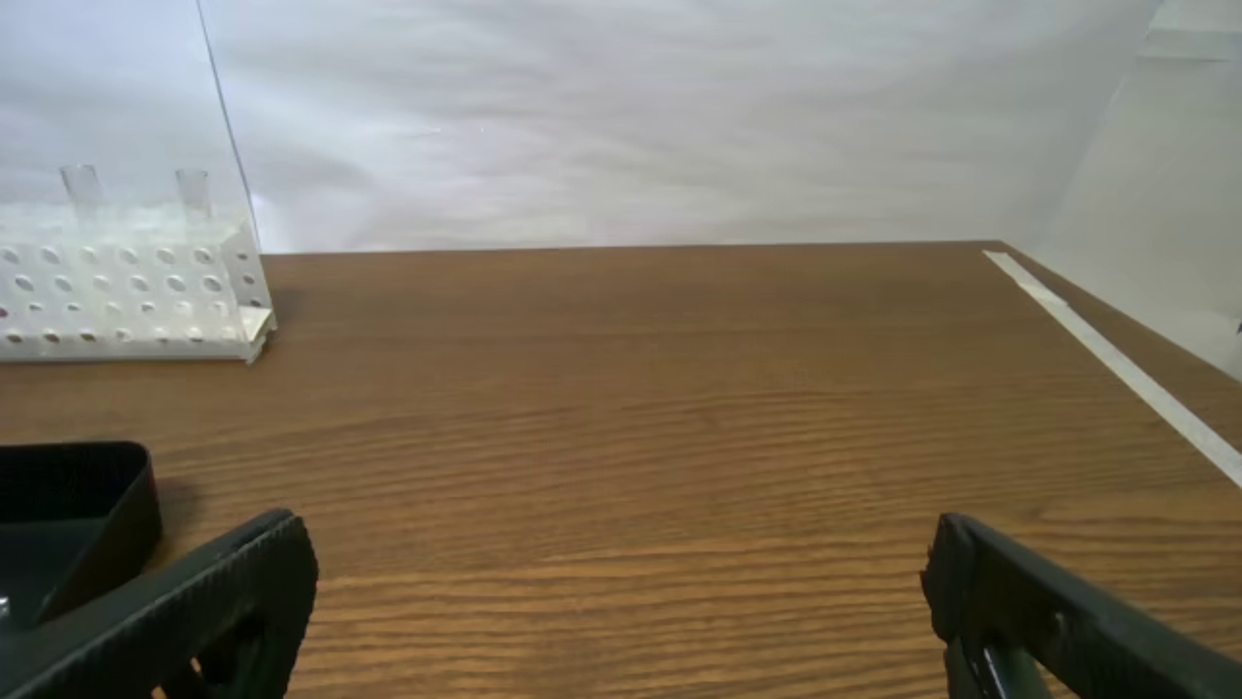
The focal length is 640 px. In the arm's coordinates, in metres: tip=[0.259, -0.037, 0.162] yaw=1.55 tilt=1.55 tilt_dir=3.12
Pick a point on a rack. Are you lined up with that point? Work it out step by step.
Rack: pixel (125, 292)
Spot straight below the gripper: below the image
Offset right in the image ≈ -0.319 m
Offset up in the image ≈ 0.294 m
Image right, in the arm's axes = (cos(yaw), sin(yaw)) = (cos(1.55), sin(1.55)) = (0.021, 1.000)
Image up, in the arm's axes = (-sin(yaw), cos(yaw)) = (-1.000, 0.021)
Move = offset right × image right + offset up × image up = -0.319 × (0.021, 1.000) + 0.294 × (-1.000, 0.021) = (-0.301, -0.313) m
New position = tip + move = (0.259, -0.037) + (-0.301, -0.313) = (-0.042, -0.350) m
Length of the move = √((-0.301)² + (-0.313)²) = 0.434 m
Lined up (within 0.02 m)? 0.434 ≥ 0.02, so no
